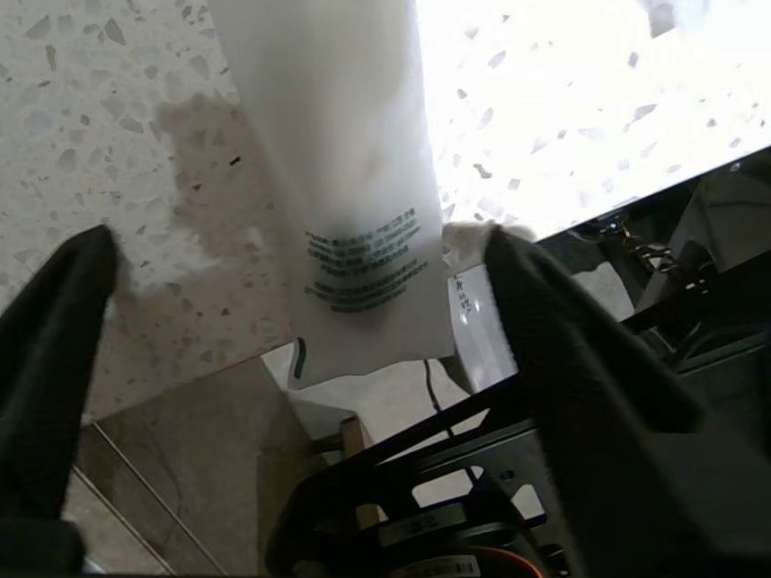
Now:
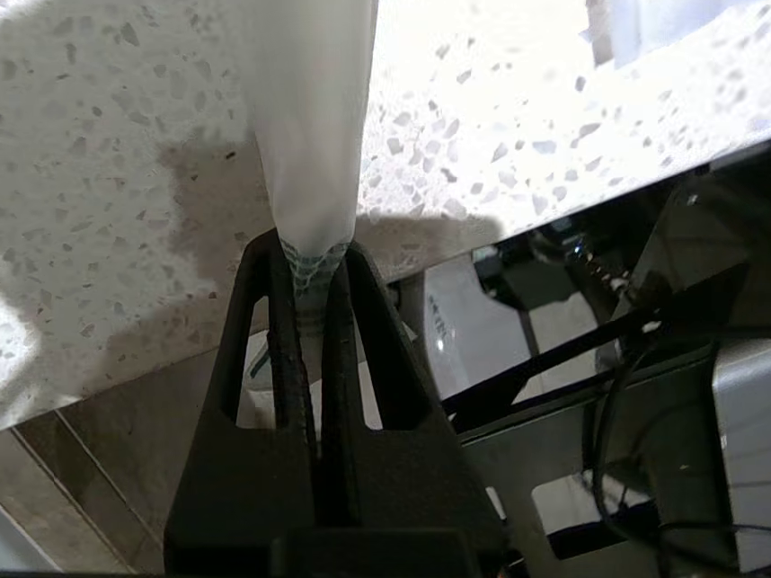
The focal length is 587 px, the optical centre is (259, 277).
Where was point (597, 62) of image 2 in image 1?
[654, 33]
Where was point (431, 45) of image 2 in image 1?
[459, 25]
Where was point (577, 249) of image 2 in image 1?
[613, 225]
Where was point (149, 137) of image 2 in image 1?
[144, 145]
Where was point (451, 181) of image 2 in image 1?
[485, 177]
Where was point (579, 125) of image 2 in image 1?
[632, 107]
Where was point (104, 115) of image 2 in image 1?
[93, 123]
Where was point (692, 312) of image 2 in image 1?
[744, 291]
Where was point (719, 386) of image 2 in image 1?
out of view
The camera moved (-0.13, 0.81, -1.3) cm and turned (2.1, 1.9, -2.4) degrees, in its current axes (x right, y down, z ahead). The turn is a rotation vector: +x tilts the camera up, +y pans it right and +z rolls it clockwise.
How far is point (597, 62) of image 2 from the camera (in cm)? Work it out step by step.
In image 1: (654, 33)
Lens distortion: small
Without the rotation = (654, 33) rotated by (-2.1, -1.9, 2.4) degrees = (630, 78)
Disparity in x = 630 - 597 = 33 px
Pixels from centre = 630 - 259 = 371 px
Depth = (focal length * move right - pixels from centre * move ahead) / disparity = (587 * (-0.13) - 371 * (-1.3)) / 33 = (-76.31 - (-482.3)) / 33 = 405.99 / 33 = 12.3 cm
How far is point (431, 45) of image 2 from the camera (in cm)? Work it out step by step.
In image 1: (459, 25)
Lens distortion: small
Without the rotation = (459, 25) rotated by (-2.1, -1.9, 2.4) degrees = (444, 61)
Disparity in y = 61 - 45 = 16 px
Pixels from centre = 61 - 277 = -216 px
Depth = (focal length * move down - pixels from centre * move ahead) / disparity = (587 * 0.81 - (-216) * (-1.3)) / 16 = (475.47 - 280.8) / 16 = 194.67 / 16 = 12.2 cm
